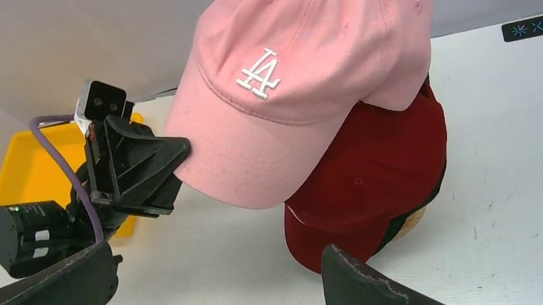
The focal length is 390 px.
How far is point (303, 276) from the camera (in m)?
0.579
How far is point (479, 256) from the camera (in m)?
0.494
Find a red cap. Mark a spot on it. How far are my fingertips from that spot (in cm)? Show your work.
Where the fingertips would meet: at (215, 254), depth ≈ 14.9 cm
Red cap: at (379, 172), depth ≈ 36.0 cm
Forward = object depth − fingertip depth = 36.0 − 14.9 = 21.1 cm
Right of the fingertips ≈ 14.2 cm
Down from the fingertips ≈ -5.2 cm
Distance = √(forward² + right² + down²) = √(21.1² + 14.2² + (-5.2)²) = 26.0 cm
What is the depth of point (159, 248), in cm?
70.2
